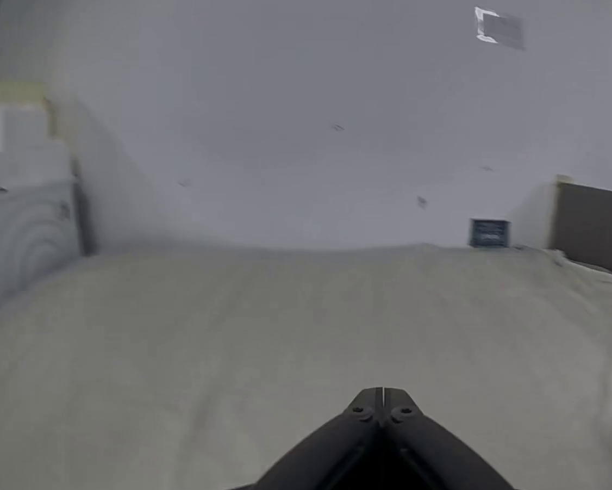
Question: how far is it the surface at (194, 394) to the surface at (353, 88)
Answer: 109.2 centimeters

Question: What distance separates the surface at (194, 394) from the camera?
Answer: 43.0 centimeters

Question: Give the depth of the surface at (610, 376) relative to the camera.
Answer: 31.0 centimeters

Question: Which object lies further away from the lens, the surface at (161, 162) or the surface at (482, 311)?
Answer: the surface at (161, 162)

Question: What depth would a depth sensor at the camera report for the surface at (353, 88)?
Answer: 107.1 centimeters

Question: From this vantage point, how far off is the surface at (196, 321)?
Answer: 65.1 centimeters

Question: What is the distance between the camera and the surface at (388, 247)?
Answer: 119.4 centimeters

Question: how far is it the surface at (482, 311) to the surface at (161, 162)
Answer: 132.1 centimeters

